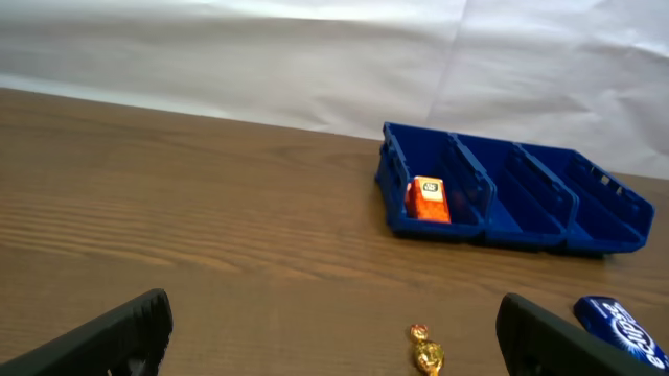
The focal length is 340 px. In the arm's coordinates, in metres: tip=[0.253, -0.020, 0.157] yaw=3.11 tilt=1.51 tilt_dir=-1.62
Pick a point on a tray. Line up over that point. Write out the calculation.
Tray: at (502, 213)
Going straight down, the gripper lands: below the image
Offset right in the image: about 0.252 m
Offset up in the image: about 0.335 m
Image right, in the arm's axes = (cos(yaw), sin(yaw)) = (cos(3.11), sin(3.11)) = (-1.000, 0.032)
Image up, in the arm's axes = (-sin(yaw), cos(yaw)) = (-0.032, -1.000)
Move = offset right * image right + offset up * image up = 0.252 * (-1.000, 0.032) + 0.335 * (-0.032, -1.000) = (-0.263, -0.327) m
New position = tip + move = (0.253, -0.020) + (-0.263, -0.327) = (-0.010, -0.347) m
Length of the move = sqrt((-0.263)^2 + (-0.327)^2) = 0.420 m
Lined up already (within 0.02 m)? 0.420 >= 0.02, so no
